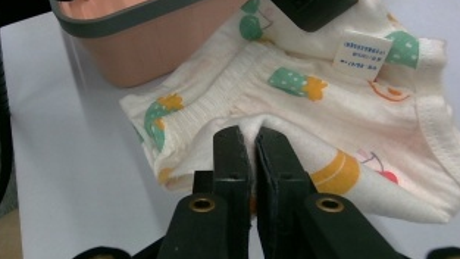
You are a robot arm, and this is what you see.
**Question:** What's the straight distance from the pink plastic bin @ [141, 22] over to the white label @ [363, 47]?
**Answer:** 17.8 cm

**Question:** How wide does the hand have to open to take the white label @ [363, 47]?
**Answer:** 1.7 cm

**Question:** Next: the garment @ [384, 150] or the pink plastic bin @ [141, 22], which is closer to the camera?
**Answer:** the garment

